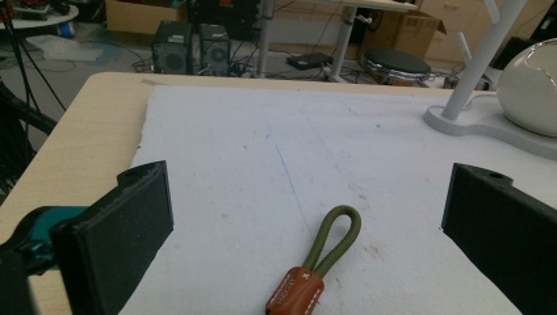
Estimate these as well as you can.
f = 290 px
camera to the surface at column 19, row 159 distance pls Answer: 102.1 centimetres
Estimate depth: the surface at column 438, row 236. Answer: 23.1 centimetres
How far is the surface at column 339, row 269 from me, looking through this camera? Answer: 19.5 centimetres
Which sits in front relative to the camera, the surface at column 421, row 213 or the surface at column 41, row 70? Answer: The surface at column 421, row 213
